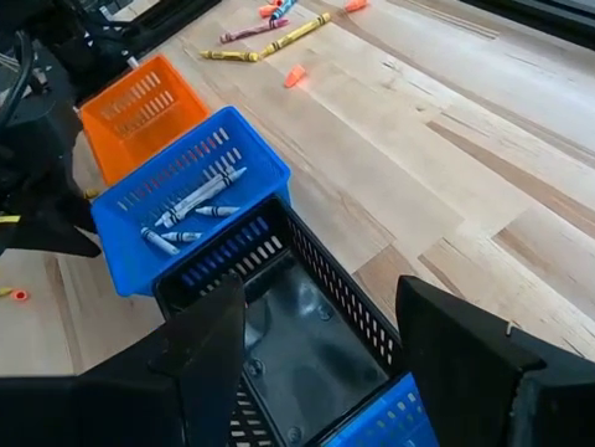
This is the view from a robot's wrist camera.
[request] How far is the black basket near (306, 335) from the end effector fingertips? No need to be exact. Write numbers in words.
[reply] nineteen centimetres
